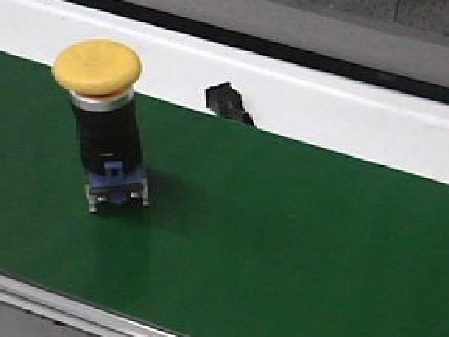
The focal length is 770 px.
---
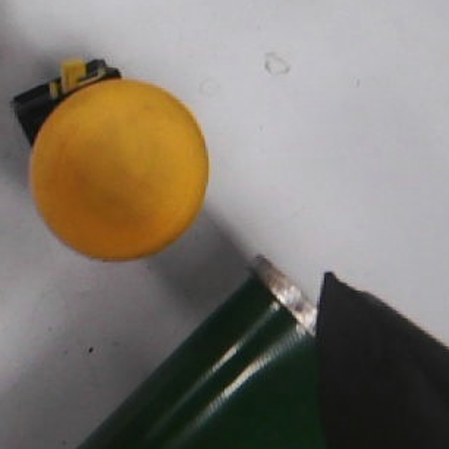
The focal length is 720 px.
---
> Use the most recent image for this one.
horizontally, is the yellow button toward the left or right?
Left.
